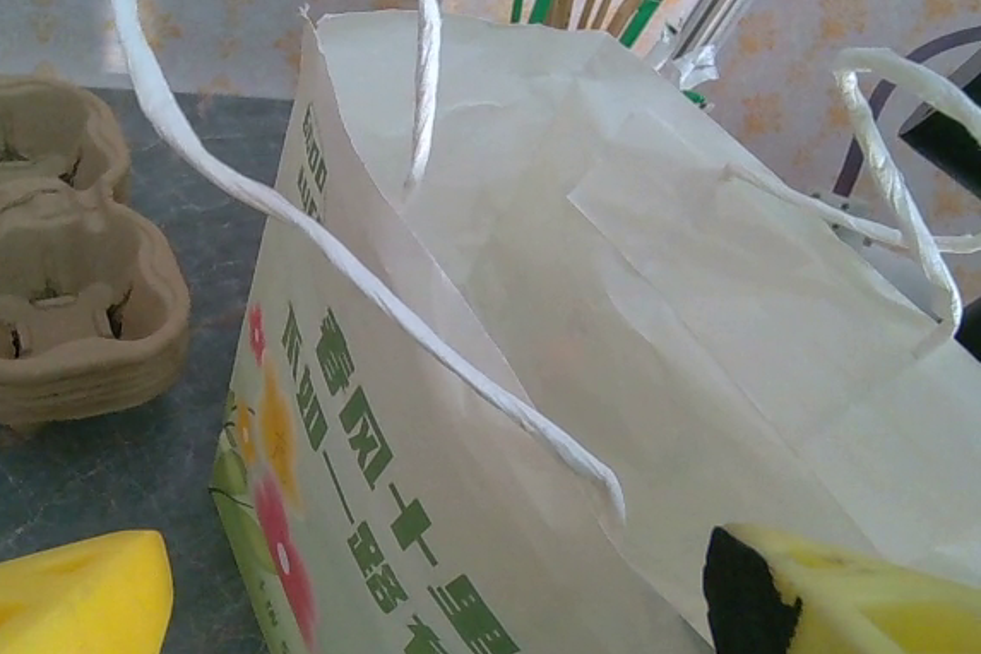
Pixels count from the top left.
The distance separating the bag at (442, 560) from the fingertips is 5 cm.
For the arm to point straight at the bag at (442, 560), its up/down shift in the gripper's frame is 4 cm down.
